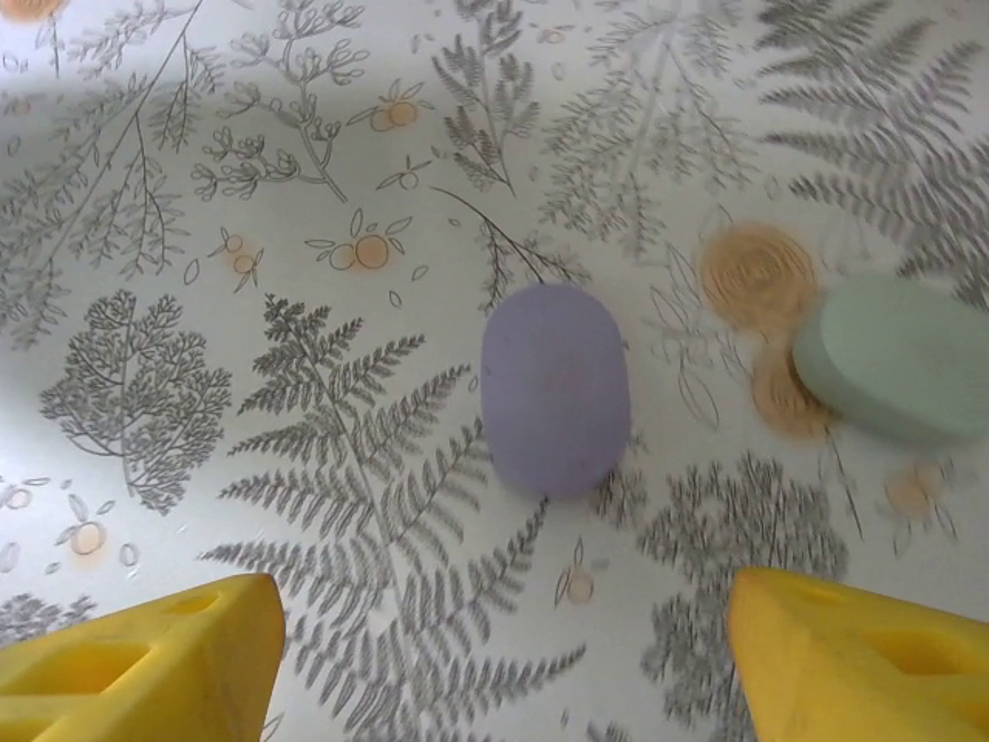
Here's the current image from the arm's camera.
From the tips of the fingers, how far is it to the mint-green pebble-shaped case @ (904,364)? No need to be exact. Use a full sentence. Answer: The gap from the gripper tips to the mint-green pebble-shaped case @ (904,364) is around 14 cm.
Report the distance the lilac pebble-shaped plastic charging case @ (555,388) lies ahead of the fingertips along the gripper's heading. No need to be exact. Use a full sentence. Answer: Moving straight along its axis, the tool tip reaches the level of the lilac pebble-shaped plastic charging case @ (555,388) after 8 cm.
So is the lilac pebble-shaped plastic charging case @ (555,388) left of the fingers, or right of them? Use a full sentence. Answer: Relative to the end effector, the lilac pebble-shaped plastic charging case @ (555,388) falls on the right.
